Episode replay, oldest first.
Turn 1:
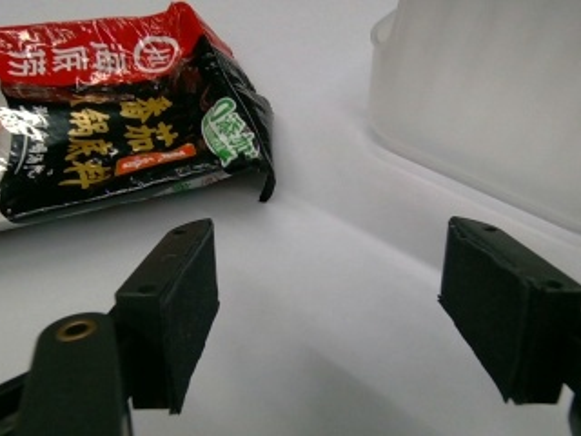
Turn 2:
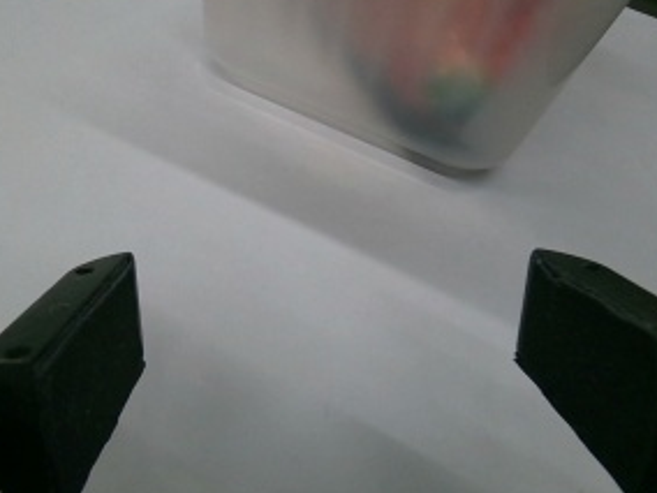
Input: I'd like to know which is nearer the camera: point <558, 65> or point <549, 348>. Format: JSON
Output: {"estimate": "point <549, 348>"}
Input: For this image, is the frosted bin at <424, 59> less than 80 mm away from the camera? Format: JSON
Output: {"estimate": false}
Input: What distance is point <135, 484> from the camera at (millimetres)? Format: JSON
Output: {"estimate_mm": 103}
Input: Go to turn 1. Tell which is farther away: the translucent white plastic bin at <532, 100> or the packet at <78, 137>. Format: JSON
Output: {"estimate": "packet"}
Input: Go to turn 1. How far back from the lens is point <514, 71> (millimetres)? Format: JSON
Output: {"estimate_mm": 140}
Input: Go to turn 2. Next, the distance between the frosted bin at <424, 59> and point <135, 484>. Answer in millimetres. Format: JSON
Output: {"estimate_mm": 144}
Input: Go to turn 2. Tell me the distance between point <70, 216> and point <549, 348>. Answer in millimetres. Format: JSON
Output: {"estimate_mm": 129}
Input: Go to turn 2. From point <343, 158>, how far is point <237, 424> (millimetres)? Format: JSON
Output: {"estimate_mm": 107}
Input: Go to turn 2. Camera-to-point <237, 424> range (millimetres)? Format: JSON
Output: {"estimate_mm": 116}
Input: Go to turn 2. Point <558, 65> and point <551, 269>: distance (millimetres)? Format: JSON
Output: {"estimate_mm": 94}
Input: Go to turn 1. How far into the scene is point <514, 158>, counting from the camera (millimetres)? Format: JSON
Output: {"estimate_mm": 165}
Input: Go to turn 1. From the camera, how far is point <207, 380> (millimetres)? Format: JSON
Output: {"estimate_mm": 131}
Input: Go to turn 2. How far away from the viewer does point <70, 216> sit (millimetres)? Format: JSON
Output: {"estimate_mm": 143}
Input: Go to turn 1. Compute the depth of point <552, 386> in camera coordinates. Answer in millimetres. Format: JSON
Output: {"estimate_mm": 71}
